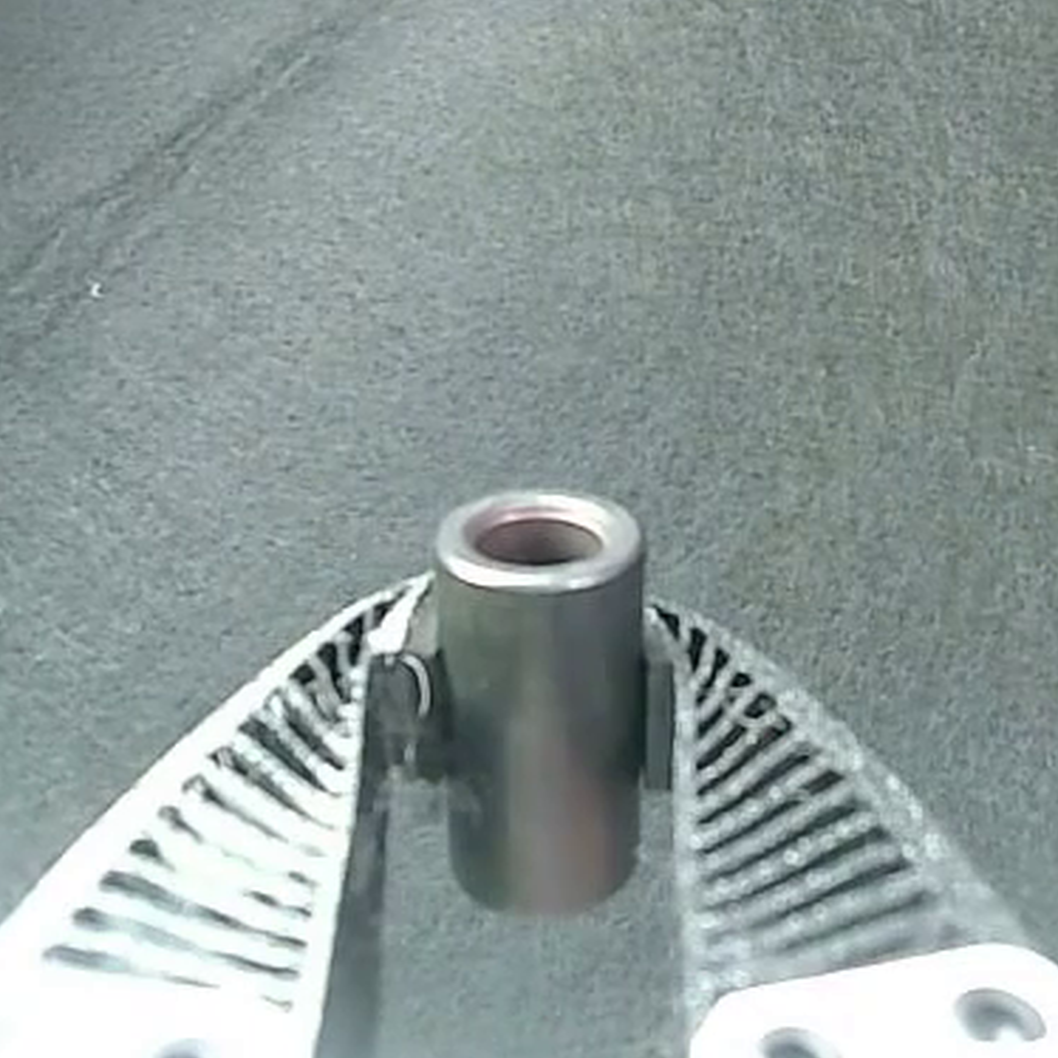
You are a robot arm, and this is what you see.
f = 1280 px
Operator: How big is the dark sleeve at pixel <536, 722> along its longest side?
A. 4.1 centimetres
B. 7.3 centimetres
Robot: A
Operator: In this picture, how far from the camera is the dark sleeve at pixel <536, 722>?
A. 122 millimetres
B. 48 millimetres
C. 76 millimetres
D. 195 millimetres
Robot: A
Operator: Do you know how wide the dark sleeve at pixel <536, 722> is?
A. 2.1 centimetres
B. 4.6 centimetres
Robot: A
